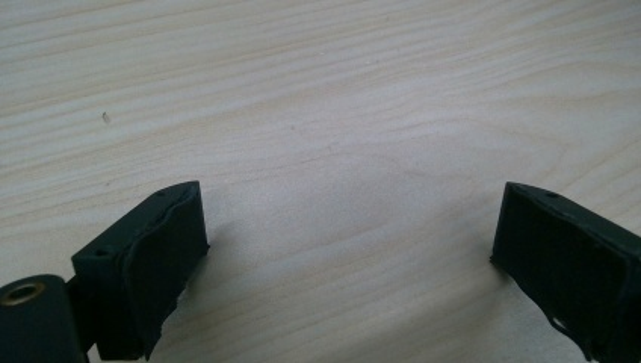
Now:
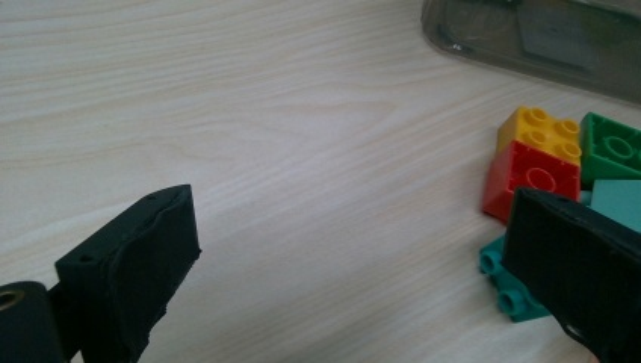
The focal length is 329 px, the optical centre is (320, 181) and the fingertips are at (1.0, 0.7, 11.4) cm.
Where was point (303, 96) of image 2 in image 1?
[541, 83]
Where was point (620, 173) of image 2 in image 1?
out of view
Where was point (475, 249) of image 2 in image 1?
out of view
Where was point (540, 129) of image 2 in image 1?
out of view
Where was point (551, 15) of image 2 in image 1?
out of view
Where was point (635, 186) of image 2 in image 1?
out of view
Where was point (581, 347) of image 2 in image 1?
out of view
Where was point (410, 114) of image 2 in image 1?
out of view
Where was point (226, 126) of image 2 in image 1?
[448, 128]
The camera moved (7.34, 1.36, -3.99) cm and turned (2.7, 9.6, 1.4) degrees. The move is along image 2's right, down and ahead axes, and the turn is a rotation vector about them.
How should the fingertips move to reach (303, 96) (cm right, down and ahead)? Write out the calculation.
Match in image 1: (541, 83)
Lens distortion: small
Without the rotation = (541, 83) rotated by (-2.7, -9.6, -1.4) degrees = (464, 103)
Disparity in x = 464 − 303 = 161 px
Pixels from centre = 464 − 320 = 144 px
Depth = (focal length × move right − pixels from centre × move ahead) / disparity = (329 × 7.34 − 144 × (-3.99)) / 161 = (2414.86 − (-574.56)) / 161 = 2989.42 / 161 = 18.6 cm
Right of the camera = (x − centre x) × depth / focal length = (303 − 320) × 18.6 / 329 = -1.0 cm
Down from the camera = (y − centre y) × depth / focal length = (96 − 181) × 18.6 / 329 = -4.8 cm
Offset = (right, down, depth) − fingertips = (-1.0, -4.8, 18.6) − (1.0, 0.7, 11.4) = (-2.0, -5.5, 7.2) cm
Between the fingers? no
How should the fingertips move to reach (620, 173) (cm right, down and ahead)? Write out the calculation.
Match in image 1: out of view, so can't triangulate
Depth by eye ≈ 15.3 cm
Right of the camera ≈ 14.1 cm
Down from the camera ≈ -0.4 cm
Offset = (right, down, depth) − fingertips = (14.1, -0.4, 15.3) − (1.0, 0.7, 11.4) = (13.1, -1.1, 3.9) cm
Between the fingers? no
